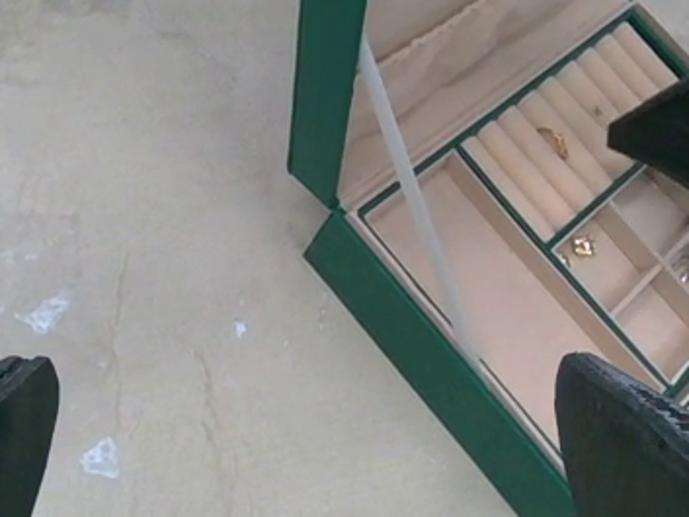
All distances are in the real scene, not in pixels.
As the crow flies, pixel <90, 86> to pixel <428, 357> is 21.5 centimetres.
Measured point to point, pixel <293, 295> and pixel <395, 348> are 5.6 centimetres apart.
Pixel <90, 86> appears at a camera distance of 42.0 centimetres.
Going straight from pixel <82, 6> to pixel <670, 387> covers 34.7 centimetres.
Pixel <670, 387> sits 38.2 centimetres from the camera.
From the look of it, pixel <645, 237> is 43.0 centimetres from the camera.
